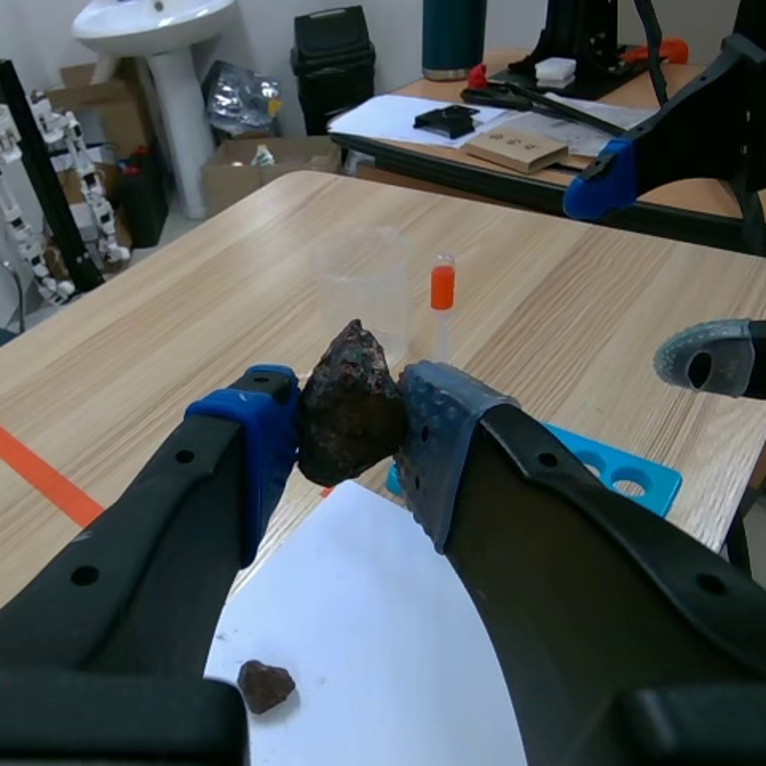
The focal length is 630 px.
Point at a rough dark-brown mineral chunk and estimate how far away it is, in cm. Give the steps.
Pixel: (265, 685)
Edges: (253, 660), (276, 704)
Apparent size = sqrt((276 - 253)^2 + (704 - 660)^2) = 50 px
True size: about 2.4 cm
Depth = focal length * true size / apparent size = 630 * 2.4 / 50 = 30.2 cm
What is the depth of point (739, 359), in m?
0.19
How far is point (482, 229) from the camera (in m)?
0.66
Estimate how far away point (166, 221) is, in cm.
255.2
